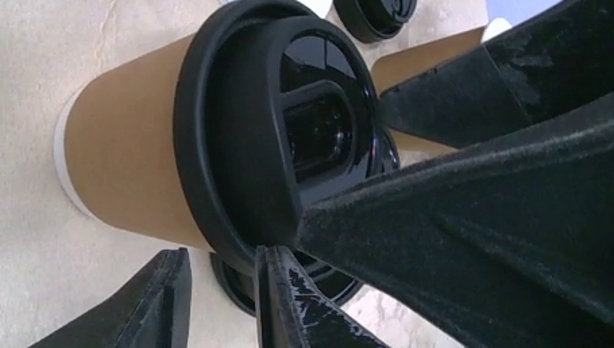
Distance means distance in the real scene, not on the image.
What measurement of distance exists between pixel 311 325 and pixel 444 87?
5.46 inches

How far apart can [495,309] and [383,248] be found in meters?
0.03

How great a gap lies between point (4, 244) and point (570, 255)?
0.583 feet

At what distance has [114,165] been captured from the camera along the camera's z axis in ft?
0.61

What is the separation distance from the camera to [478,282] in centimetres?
13.1

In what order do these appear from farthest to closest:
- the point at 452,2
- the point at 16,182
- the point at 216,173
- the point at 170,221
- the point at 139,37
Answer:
the point at 452,2 → the point at 139,37 → the point at 16,182 → the point at 170,221 → the point at 216,173

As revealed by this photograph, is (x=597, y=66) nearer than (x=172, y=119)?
No

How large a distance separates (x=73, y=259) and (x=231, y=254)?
93 mm

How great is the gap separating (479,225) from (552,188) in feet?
0.05

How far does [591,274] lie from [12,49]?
194mm

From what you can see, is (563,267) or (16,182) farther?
(16,182)

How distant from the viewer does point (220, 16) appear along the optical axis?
0.16 m

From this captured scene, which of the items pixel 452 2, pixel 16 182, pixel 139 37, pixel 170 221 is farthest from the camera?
pixel 452 2

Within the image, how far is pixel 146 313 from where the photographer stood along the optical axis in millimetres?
95

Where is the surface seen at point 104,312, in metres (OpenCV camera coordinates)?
(-0.035, 0.024, 0.097)

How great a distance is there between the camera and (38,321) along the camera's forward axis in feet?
0.68

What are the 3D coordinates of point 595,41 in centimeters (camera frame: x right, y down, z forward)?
(9.1, -4.2, 19.0)

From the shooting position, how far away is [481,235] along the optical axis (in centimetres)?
12.5

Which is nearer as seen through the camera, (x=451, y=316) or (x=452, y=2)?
(x=451, y=316)

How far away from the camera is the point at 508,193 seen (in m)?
0.12

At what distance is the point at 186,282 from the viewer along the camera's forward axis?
13.9 cm

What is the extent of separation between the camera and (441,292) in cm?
13.5

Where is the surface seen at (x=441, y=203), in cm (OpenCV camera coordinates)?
(2.8, 0.6, 12.6)
